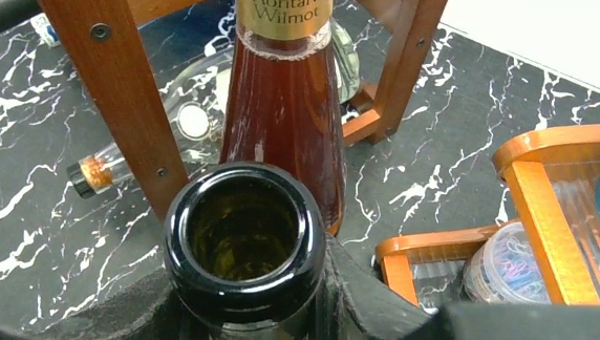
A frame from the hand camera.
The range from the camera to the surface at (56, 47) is 19 in.
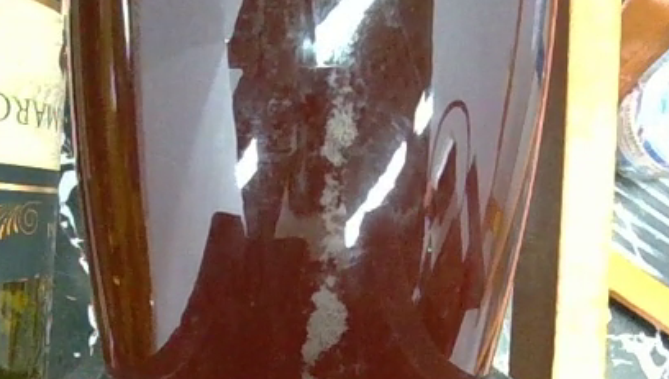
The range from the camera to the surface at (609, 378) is 16 in.
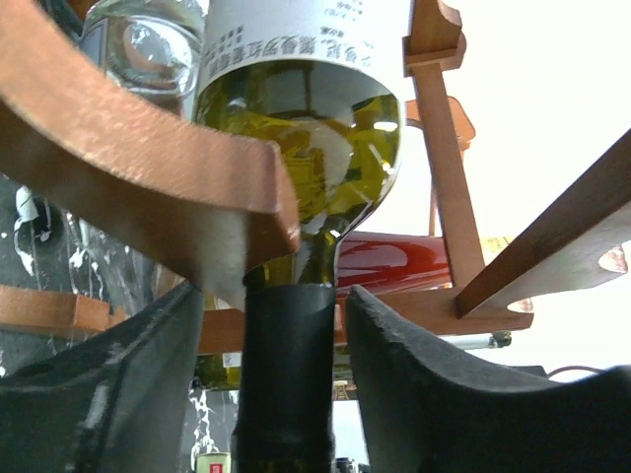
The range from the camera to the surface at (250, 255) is 4 in.
